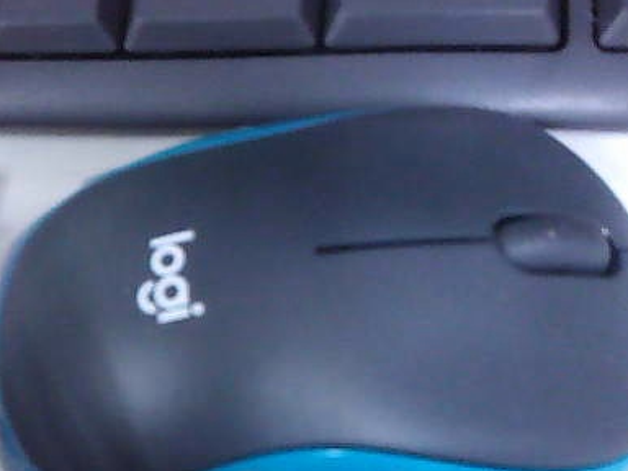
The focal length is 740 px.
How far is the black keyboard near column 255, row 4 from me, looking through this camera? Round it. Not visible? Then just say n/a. Looks like 5in.
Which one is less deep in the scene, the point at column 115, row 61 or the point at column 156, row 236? Going with the point at column 156, row 236.
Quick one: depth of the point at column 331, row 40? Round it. It's 5in away.
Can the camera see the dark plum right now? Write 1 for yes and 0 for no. 0
